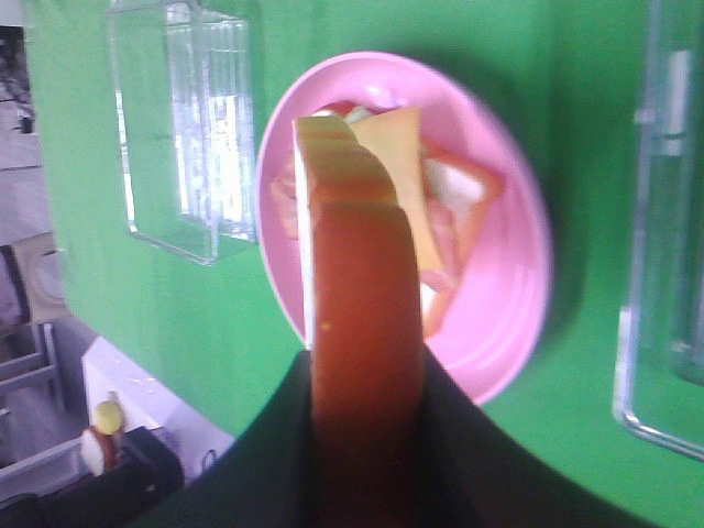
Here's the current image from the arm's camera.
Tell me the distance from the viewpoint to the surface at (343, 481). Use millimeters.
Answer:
86 millimeters
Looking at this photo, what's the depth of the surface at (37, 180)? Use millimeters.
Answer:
2573 millimeters
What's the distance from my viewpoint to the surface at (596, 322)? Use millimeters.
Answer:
271 millimeters
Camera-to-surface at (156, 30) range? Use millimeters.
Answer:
492 millimeters
